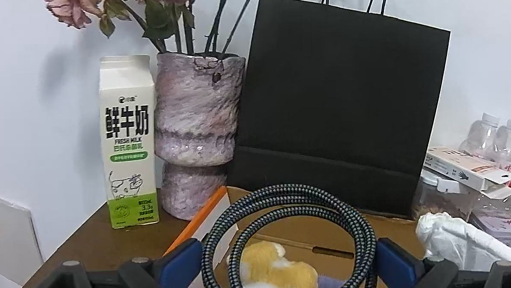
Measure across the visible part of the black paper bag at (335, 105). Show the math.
Physical span ≈ 24.9 cm
Edges: (242, 88), (432, 124)
Span in the image = sqrt((432 - 242)^2 + (124 - 88)^2) = 193 px
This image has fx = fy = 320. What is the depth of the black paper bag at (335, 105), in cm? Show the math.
Depth = focal length * physical span / span in the image = 320 * 24.9 / 193 = 41.3 cm
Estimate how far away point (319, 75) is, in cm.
38.5
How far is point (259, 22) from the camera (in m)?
0.368
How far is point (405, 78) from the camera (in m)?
0.372
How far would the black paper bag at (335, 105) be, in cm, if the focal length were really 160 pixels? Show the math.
Depth = focal length * physical span / span in the image = 160 * 24.9 / 193 = 20.6 cm
